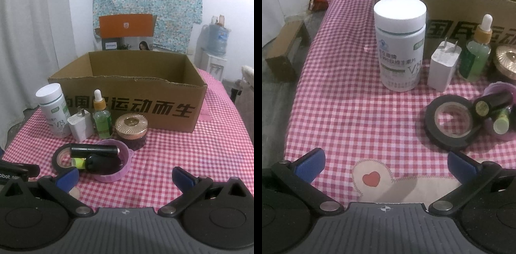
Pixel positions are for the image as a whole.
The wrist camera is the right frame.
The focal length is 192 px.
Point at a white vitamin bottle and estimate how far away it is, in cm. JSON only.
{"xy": [400, 43], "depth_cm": 17.3}
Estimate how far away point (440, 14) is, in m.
0.202
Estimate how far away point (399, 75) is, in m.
0.213
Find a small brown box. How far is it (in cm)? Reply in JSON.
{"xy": [288, 50], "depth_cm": 77.3}
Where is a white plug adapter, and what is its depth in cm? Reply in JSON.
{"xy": [445, 64], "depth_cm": 19.9}
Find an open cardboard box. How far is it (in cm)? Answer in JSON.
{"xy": [475, 12], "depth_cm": 19.4}
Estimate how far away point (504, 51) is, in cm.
21.5
